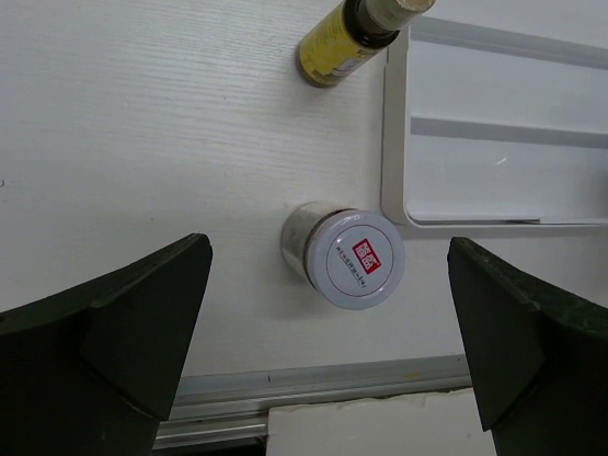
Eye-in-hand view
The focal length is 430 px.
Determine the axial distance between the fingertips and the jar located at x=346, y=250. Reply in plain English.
The approach depth from the fingertips to the jar located at x=346, y=250 is about 2.2 inches.
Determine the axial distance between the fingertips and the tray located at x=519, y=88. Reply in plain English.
The approach depth from the fingertips to the tray located at x=519, y=88 is about 10.1 inches.
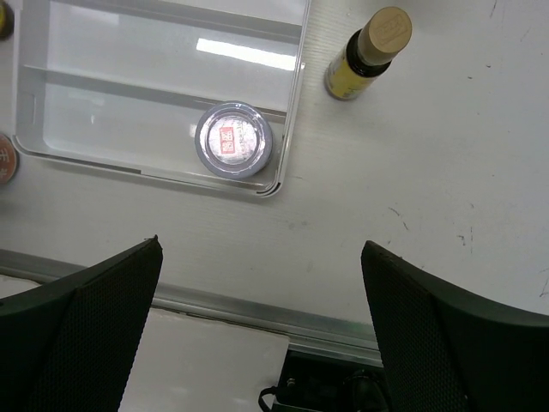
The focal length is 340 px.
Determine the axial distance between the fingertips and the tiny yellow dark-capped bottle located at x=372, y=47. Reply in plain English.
The approach depth from the fingertips to the tiny yellow dark-capped bottle located at x=372, y=47 is about 5.3 inches.
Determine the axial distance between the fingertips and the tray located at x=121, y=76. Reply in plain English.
The approach depth from the fingertips to the tray located at x=121, y=76 is about 9.9 inches.
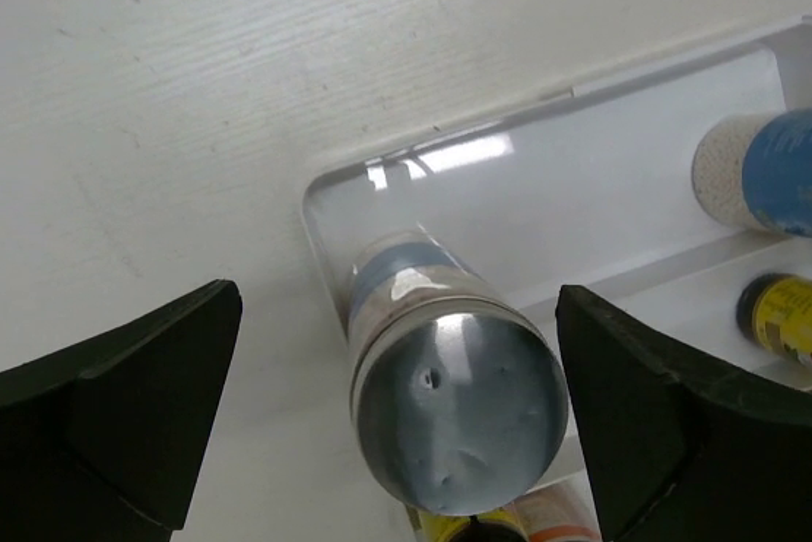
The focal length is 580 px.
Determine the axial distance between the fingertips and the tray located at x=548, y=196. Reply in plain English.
The approach depth from the fingertips to the tray located at x=548, y=196 is about 4.8 inches.
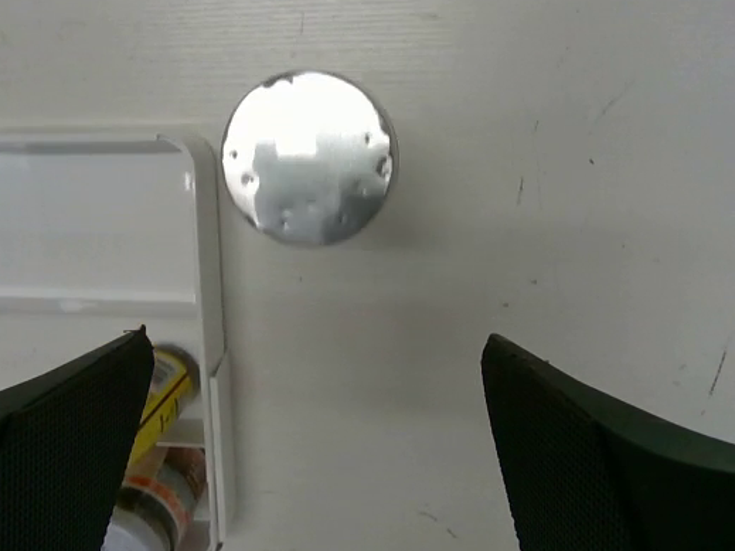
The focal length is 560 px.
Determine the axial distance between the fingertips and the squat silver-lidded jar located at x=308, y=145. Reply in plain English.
The approach depth from the fingertips to the squat silver-lidded jar located at x=308, y=145 is about 2.5 inches.
